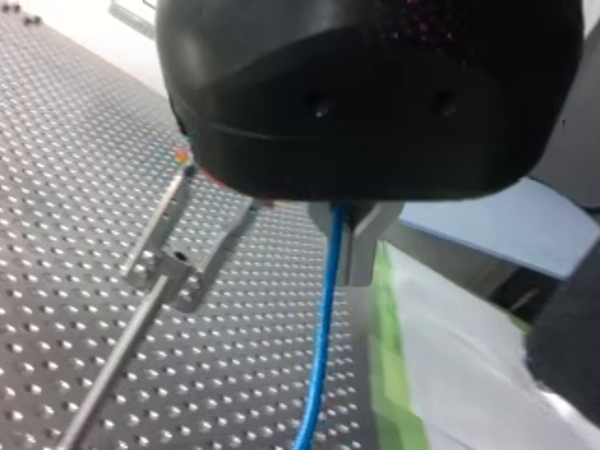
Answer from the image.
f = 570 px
Distance of point (282, 257) from the lens?
(A) 325 millimeters
(B) 97 millimeters
(C) 178 millimeters
(D) 593 millimeters
(D)
Point (210, 240) and point (516, 302): how much farther off is the second one?
(A) 791 millimeters
(B) 1638 millimeters
(A)
depth of point (195, 218)
(A) 2063 millimeters
(B) 3971 millimeters
(C) 1072 millimeters
(D) 557 millimeters
(D)
What depth would a depth sensor at the camera report for point (38, 169)?
(A) 844 millimeters
(B) 469 millimeters
(C) 261 millimeters
(D) 1517 millimeters
(B)
